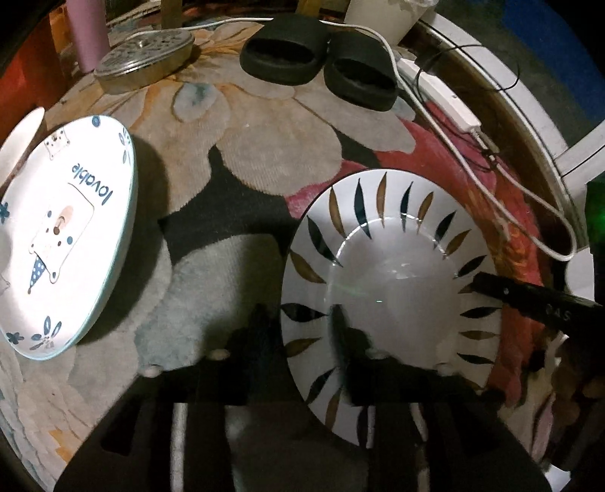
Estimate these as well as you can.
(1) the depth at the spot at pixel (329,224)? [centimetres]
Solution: around 14.4 cm
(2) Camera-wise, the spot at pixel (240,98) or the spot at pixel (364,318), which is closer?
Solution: the spot at pixel (364,318)
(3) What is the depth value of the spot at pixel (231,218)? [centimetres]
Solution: around 14.8 cm
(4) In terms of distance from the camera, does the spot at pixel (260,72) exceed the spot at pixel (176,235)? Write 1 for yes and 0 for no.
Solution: 1
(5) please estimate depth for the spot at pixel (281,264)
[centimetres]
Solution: around 14.7 cm
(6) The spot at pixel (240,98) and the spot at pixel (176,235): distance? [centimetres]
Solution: around 15.0 cm
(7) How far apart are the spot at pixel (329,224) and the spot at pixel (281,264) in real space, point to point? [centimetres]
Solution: around 3.9 cm
